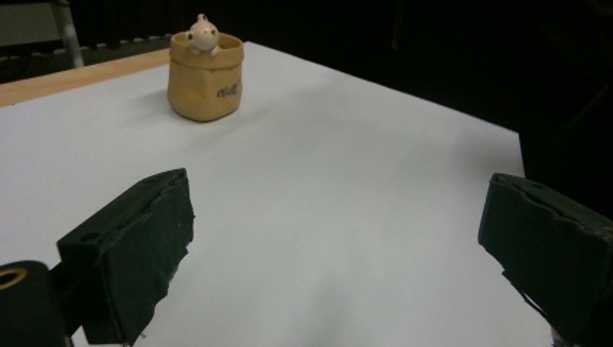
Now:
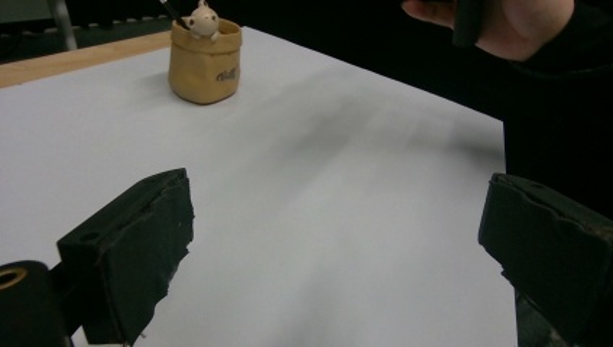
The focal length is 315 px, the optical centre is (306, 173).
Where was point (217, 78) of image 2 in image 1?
[218, 95]
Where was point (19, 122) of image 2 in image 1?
[8, 144]
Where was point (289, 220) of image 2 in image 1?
[295, 247]
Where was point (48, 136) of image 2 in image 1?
[37, 159]
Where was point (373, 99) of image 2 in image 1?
[381, 112]
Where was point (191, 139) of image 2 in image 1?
[190, 159]
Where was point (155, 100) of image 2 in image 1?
[153, 118]
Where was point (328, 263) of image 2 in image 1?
[340, 297]
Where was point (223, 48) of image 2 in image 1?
[223, 63]
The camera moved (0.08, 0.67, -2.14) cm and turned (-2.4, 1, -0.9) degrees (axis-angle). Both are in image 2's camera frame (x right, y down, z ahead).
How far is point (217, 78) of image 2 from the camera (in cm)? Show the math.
Same point in image 1: (218, 95)
Lens distortion: small
Corrected for the turn = (218, 95) rotated by (2.4, -1, 0.9) degrees = (212, 79)
Parallax in x = 212 - 217 = -5 px, too small to triangulate
Depth: about 35.3 cm
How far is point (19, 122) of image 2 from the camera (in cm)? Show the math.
Same point in image 1: (8, 144)
Lens distortion: small
Corrected for the turn = (8, 144) rotated by (2.4, -1, 0.9) degrees = (-4, 125)
Parallax in x = -4 - 19 = -23 px
Pixels from centre = -4 - 306 = -310 px
Depth = (focal length * move right - pixels from centre * move ahead) / parallax = (315 * 0.08 - (-310) * (-2.14)) / (-23) = (25.2 - 663.4) / (-23) = -638.2 / (-23) = 27.7 cm
